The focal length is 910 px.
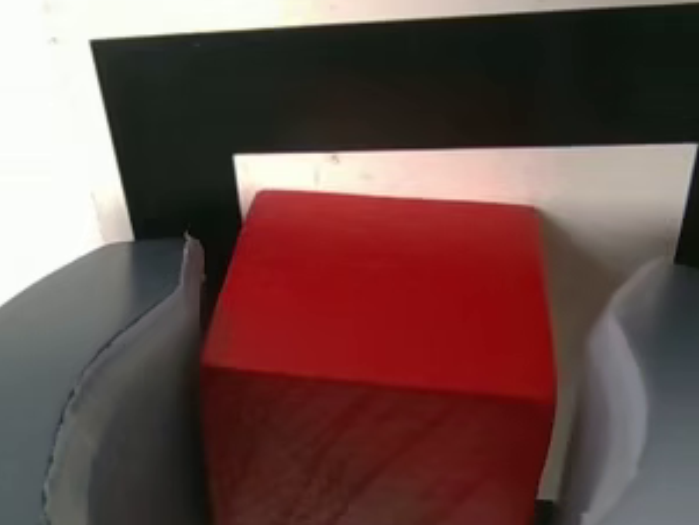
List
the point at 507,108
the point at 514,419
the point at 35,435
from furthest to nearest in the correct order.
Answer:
1. the point at 507,108
2. the point at 514,419
3. the point at 35,435

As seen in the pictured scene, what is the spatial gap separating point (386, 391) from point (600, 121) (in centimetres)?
4.8

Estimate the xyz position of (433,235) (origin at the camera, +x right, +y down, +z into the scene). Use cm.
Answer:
(1.1, -0.3, 12.6)

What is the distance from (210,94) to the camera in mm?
127

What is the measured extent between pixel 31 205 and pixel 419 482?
0.076 meters

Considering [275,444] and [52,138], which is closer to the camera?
[275,444]

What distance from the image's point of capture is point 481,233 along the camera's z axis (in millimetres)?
127

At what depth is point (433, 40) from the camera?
4.76 inches

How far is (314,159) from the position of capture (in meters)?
0.132

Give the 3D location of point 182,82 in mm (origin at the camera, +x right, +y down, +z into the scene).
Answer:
(-23, -25, 127)

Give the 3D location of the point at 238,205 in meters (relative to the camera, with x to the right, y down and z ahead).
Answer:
(-0.017, -0.009, 0.137)

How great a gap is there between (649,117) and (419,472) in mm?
54

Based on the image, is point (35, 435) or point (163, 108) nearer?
point (35, 435)

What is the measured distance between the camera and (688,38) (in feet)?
0.388

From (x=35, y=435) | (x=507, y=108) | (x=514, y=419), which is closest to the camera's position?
(x=35, y=435)

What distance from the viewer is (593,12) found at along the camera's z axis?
0.385ft

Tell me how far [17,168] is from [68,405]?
6.5 centimetres

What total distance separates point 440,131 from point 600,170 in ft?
0.072

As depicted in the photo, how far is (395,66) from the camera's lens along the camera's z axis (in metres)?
0.123

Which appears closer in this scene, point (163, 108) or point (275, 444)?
point (275, 444)

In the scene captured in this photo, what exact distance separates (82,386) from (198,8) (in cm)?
5.7

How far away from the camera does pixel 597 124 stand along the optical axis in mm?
125

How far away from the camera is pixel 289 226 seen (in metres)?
0.127
